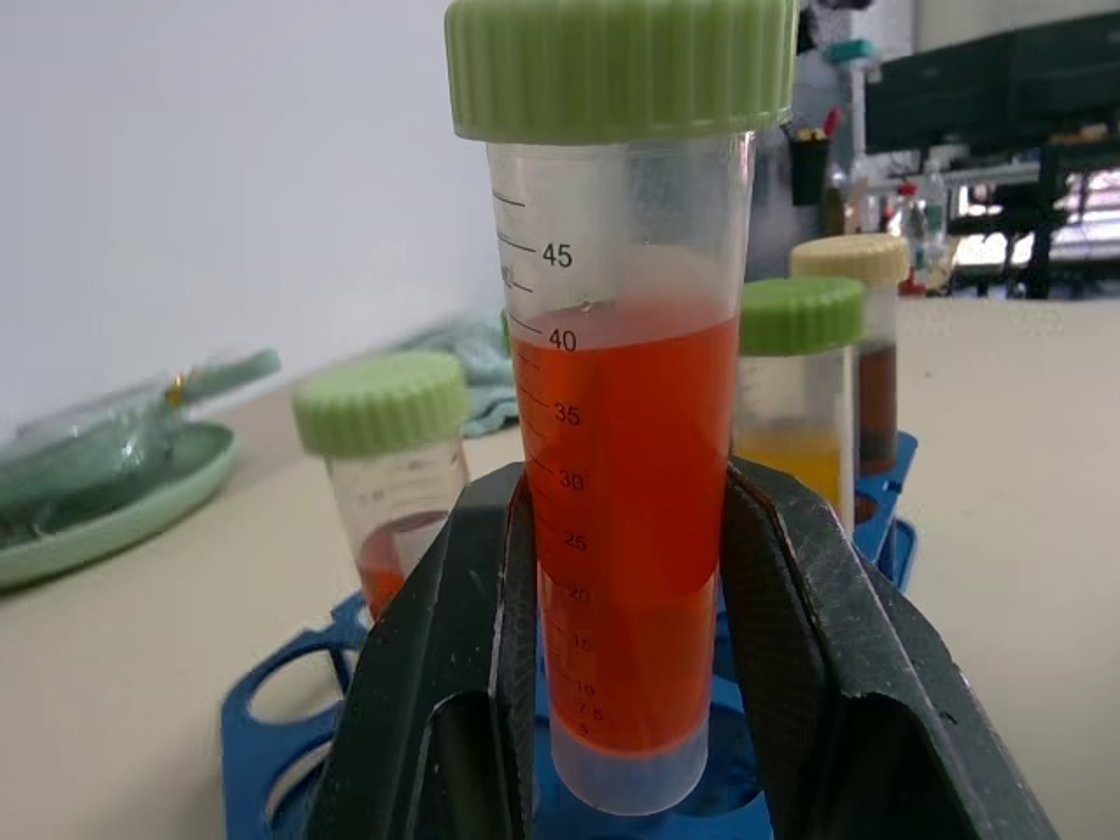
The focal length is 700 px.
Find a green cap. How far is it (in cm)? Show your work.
Location: (398, 401)
Opposite edges: (299, 425), (464, 386)
Apparent size = sqrt((464 - 299)^2 + (425 - 386)^2) = 170 px
Physical size ≈ 3.4 cm
Distance from the camera = focal length * physical size / apparent size = 700 * 3.4 / 170 = 14.0 cm
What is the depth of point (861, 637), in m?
0.060
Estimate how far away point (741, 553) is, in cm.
8.3
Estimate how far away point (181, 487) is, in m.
0.378
